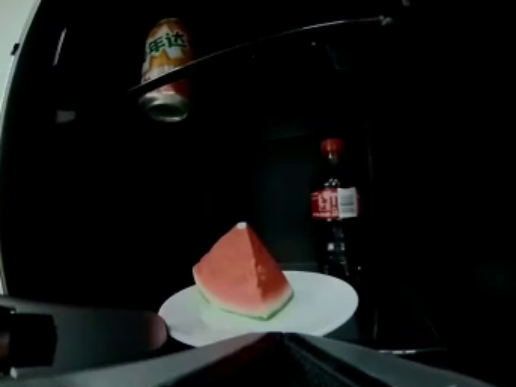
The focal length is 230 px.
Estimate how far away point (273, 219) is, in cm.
36.0
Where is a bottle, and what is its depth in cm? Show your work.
Position in the image: (333, 193)
Opposite edges: (312, 210), (358, 209)
Size in pixels = √((358 - 312)² + (210 - 209)²) = 46 px
Physical size ≈ 4.9 cm
Distance = focal length × physical size / size in pixels = 230 × 4.9 / 46 = 24.5 cm
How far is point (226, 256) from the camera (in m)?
0.163
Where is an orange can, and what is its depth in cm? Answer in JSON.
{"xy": [169, 48], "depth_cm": 19.1}
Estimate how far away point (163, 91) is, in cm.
19.4
